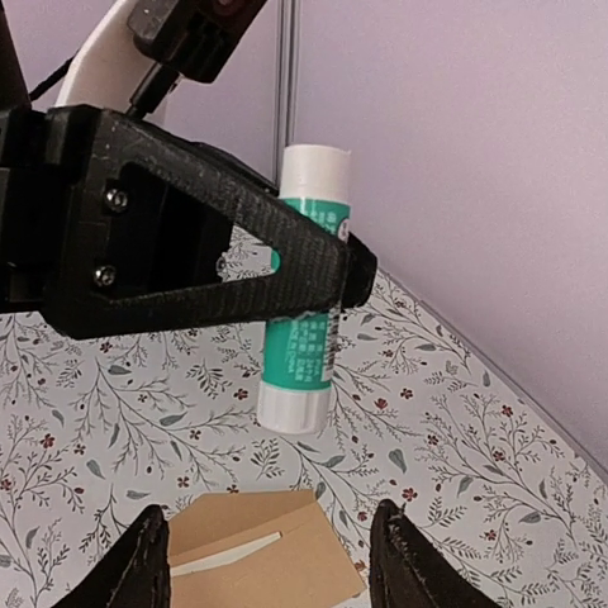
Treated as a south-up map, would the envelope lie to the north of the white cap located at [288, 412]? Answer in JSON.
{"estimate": "yes"}

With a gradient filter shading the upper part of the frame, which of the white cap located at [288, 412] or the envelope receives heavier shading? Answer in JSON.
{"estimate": "the white cap"}

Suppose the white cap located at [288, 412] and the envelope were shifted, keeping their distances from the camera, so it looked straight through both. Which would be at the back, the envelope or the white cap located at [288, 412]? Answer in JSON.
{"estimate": "the envelope"}

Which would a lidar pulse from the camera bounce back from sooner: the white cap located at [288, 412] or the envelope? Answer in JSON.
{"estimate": "the white cap"}

